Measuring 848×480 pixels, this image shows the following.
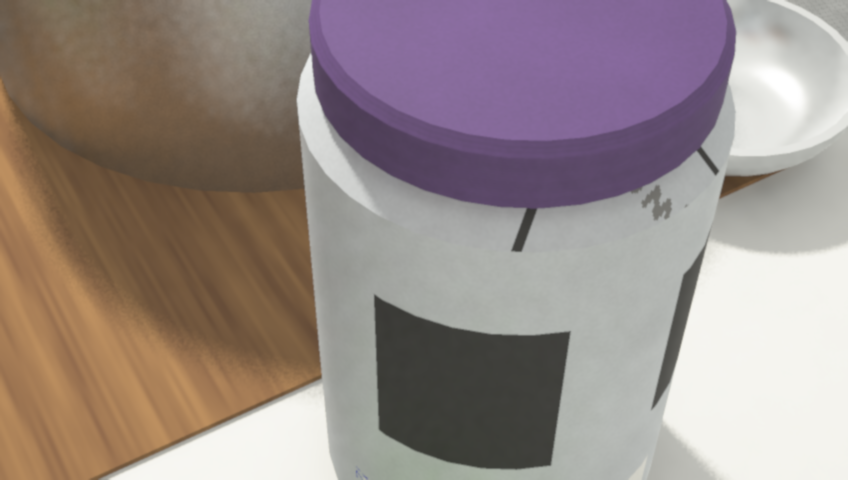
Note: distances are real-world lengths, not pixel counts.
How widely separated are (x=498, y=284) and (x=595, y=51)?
0.140 feet

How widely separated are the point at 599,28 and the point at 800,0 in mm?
1891

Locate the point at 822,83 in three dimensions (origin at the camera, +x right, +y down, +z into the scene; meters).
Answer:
(0.128, -0.050, 0.391)

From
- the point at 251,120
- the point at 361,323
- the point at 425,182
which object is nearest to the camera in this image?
the point at 425,182

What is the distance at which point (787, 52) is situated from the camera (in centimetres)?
40.3

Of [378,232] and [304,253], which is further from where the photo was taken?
[304,253]

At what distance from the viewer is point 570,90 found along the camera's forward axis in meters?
0.199

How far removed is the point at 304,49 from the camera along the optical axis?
0.335m

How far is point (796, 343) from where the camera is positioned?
1.104 ft

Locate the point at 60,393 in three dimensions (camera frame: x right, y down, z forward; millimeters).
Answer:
(-96, 40, 321)

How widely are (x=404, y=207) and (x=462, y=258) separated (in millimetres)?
13

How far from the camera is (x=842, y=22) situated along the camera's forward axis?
6.352 ft

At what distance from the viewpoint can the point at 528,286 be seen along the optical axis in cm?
20.8

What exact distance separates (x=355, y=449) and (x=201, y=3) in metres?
0.127

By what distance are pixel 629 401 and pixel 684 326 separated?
0.80 inches

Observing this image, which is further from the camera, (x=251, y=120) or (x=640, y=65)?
(x=251, y=120)

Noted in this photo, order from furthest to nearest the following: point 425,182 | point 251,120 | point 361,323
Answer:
point 251,120 → point 361,323 → point 425,182

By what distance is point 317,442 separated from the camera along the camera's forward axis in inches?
12.33

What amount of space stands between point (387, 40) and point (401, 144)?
22mm

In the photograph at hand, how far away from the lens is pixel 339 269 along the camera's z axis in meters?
0.230

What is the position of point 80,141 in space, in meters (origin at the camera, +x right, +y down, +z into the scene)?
(-0.106, -0.030, 0.378)

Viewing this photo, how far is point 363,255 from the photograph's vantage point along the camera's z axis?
0.219 m

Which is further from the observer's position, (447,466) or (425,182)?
(447,466)
